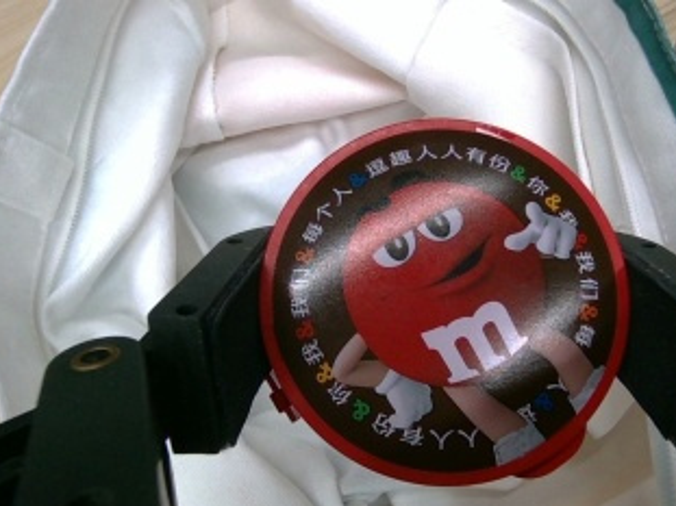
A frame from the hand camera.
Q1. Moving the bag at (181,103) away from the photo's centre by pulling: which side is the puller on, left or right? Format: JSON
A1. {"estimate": "left"}

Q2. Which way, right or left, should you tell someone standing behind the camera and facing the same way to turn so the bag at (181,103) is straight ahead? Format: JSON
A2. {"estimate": "left"}

